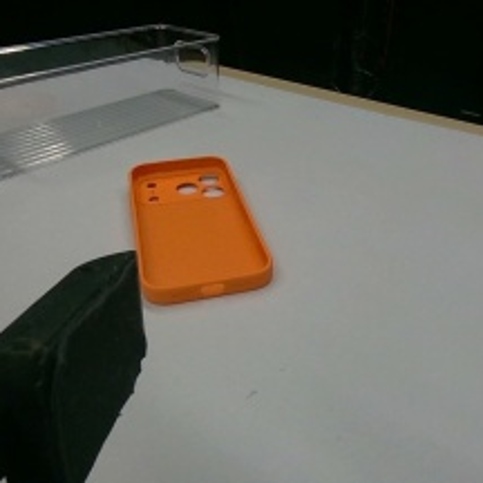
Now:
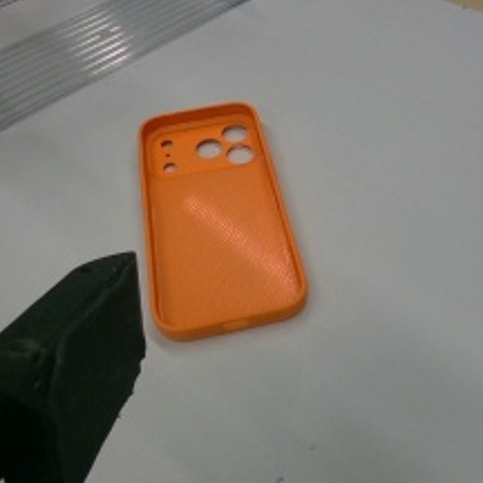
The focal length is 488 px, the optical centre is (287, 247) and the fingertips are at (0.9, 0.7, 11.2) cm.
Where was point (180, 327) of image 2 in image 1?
[161, 287]
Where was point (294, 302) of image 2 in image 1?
[261, 271]
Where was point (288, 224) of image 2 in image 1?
[256, 230]
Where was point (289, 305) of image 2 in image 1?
[258, 272]
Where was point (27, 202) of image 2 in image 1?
[27, 223]
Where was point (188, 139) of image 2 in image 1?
[170, 183]
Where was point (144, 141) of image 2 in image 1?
[133, 181]
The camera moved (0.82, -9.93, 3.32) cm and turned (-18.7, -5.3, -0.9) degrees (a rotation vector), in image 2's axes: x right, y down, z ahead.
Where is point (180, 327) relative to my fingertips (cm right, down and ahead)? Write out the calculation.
In image 1: (161, 287)
Lens distortion: small
Corrected for the turn = (161, 287) rotated by (18.7, 5.3, 0.9) degrees = (206, 124)
Disparity in y = 124 − 327 = -203 px
Pixels from centre = 124 − 247 = -123 px
Depth = (focal length × move down − pixels from centre × move ahead) / disparity = (488 × (-9.93) − (-123) × 3.32) / (-203) = (-4845.84 − (-408.36)) / (-203) = -4437.48 / (-203) = 21.9 cm
Right of the camera = (x − centre x) × depth / focal length = (180 − 287) × 21.9 / 488 = -4.8 cm
Down from the camera = (y − centre y) × depth / focal length = (327 − 247) × 21.9 / 488 = 3.6 cm
From the fingertips = (right, down, depth) − fingertips = (-4.8, 3.6, 21.9) − (0.9, 0.7, 11.2) = (-5.7, 2.9, 10.7) cm
Between the fingers? no
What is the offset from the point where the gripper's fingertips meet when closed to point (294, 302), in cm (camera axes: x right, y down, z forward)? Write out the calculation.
In image 1: (261, 271)
Lens distortion: small
Corrected for the turn = (261, 271) rotated by (18.7, 5.3, 0.9) degrees = (307, 108)
Disparity in y = 108 − 302 = -194 px
Pixels from centre = 108 − 247 = -139 px
Depth = (focal length × move down − pixels from centre × move ahead) / disparity = (488 × (-9.93) − (-139) × 3.32) / (-194) = (-4845.84 − (-461.48)) / (-194) = -4384.36 / (-194) = 22.6 cm
Right of the camera = (x − centre x) × depth / focal length = (294 − 287) × 22.6 / 488 = 0.3 cm
Down from the camera = (y − centre y) × depth / focal length = (302 − 247) × 22.6 / 488 = 2.5 cm
From the fingertips = (right, down, depth) − fingertips = (0.3, 2.5, 22.6) − (0.9, 0.7, 11.2) = (-0.6, 1.8, 11.4) cm
Between the fingers? no
